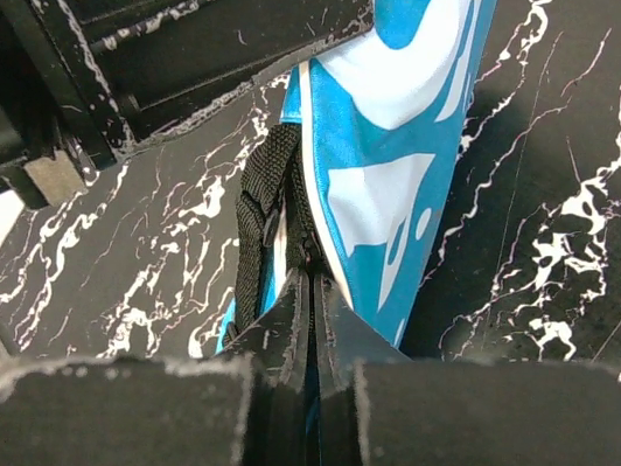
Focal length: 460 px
Would you say pixel (x=162, y=120) sits under 20 centimetres away from the camera? Answer yes or no.
yes
At which pixel can you see a black strap, and how far away, in centimeters? If it isn't there, say none.
(x=257, y=207), 13.6 centimetres
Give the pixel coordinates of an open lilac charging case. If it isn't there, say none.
none
